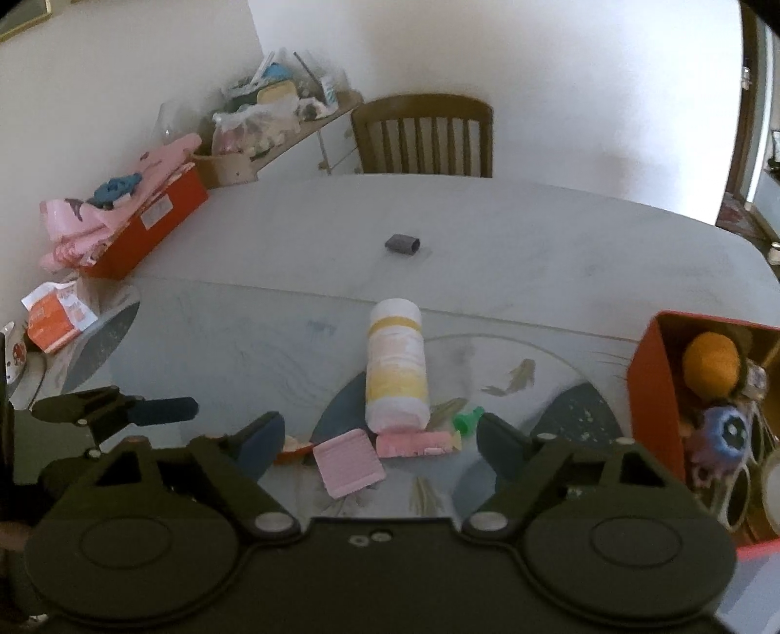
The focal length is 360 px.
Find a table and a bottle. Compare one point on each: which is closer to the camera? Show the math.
Table: at (536, 234), depth ≈ 40.0 cm
Bottle: at (396, 366), depth ≈ 25.2 cm
Compare the depths: 25.2 < 40.0
Closer to the camera: bottle
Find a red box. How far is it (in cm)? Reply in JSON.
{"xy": [653, 386], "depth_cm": 19.8}
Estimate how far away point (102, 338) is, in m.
0.429
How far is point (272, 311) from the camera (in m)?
0.388
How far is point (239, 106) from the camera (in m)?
0.817
